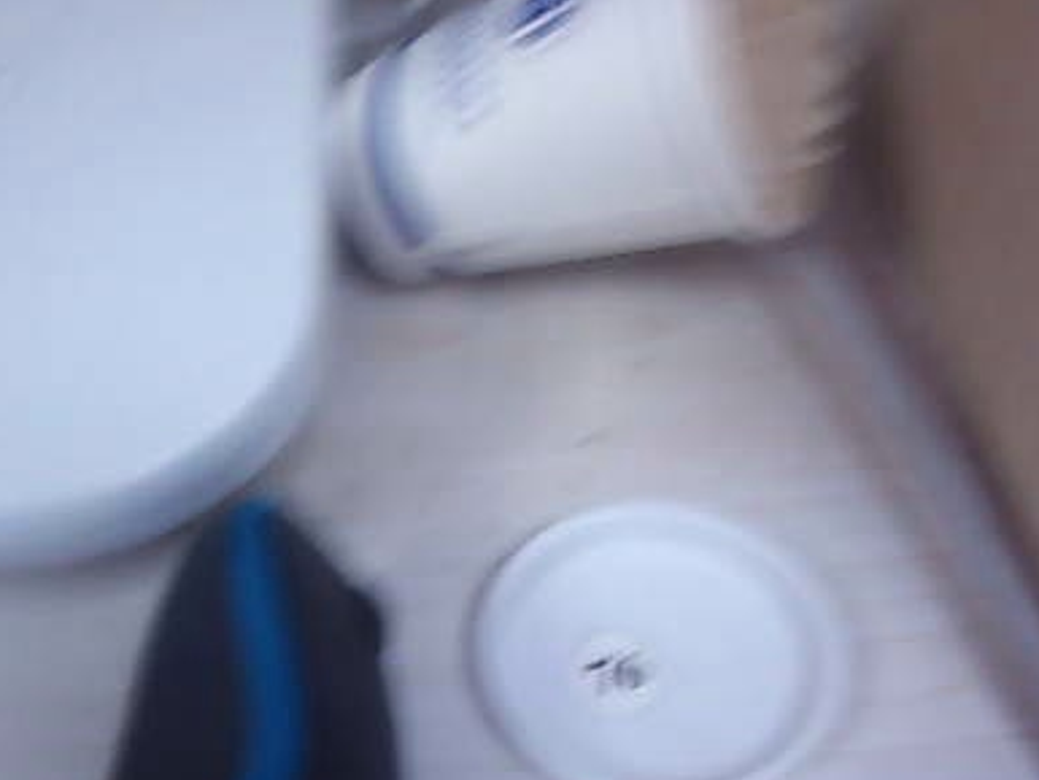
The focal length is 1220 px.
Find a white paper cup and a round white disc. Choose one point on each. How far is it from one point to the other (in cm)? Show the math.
White paper cup: pixel (592, 93), depth: about 24.9 cm
Round white disc: pixel (659, 651), depth: about 24.1 cm
Gap in the image plane: about 11.3 cm
Depth gap = 24.9 - 24.1 = 0.8 cm
Total distance = sqrt(gap in the image plane^2 + depth gap^2) = sqrt(11.3^2 + 0.8^2) = 11.3 cm
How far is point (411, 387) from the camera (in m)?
0.296
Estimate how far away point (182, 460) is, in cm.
21.6
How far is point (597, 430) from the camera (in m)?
0.282
